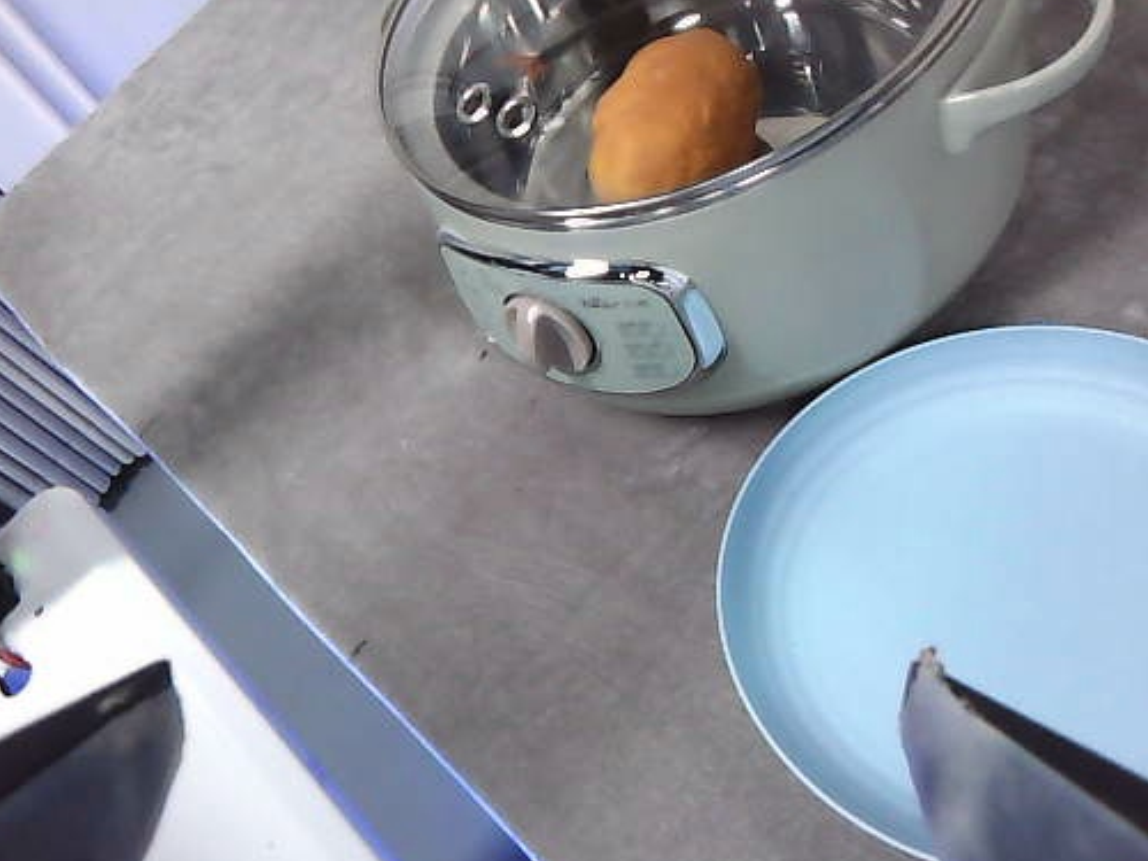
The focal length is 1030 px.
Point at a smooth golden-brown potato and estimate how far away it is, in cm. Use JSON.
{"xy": [673, 122], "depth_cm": 39.6}
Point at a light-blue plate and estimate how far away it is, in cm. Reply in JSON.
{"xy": [1029, 501], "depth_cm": 37.6}
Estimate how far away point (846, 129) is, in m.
0.325
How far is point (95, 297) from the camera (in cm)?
68.0
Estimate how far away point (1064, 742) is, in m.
0.110
